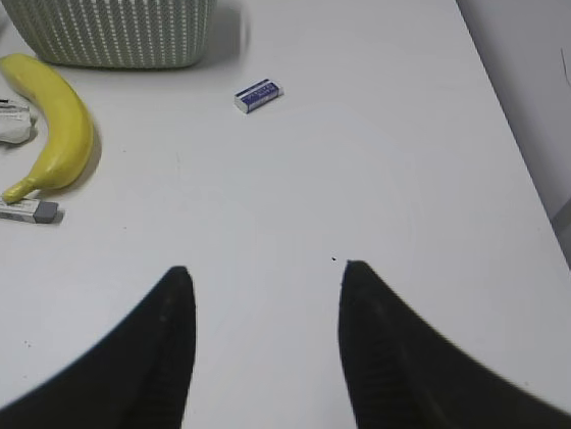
What depth would a depth sensor at the camera report for the spot at x=253, y=308?
About 14.1 inches.
If I drew a straight line from the spot at x=363, y=330 to the spot at x=205, y=157, how long would it be?
Estimated: 14.1 inches.
Tell me the distance from the viewpoint to the spot at x=363, y=330.
It's about 3.9 inches away.
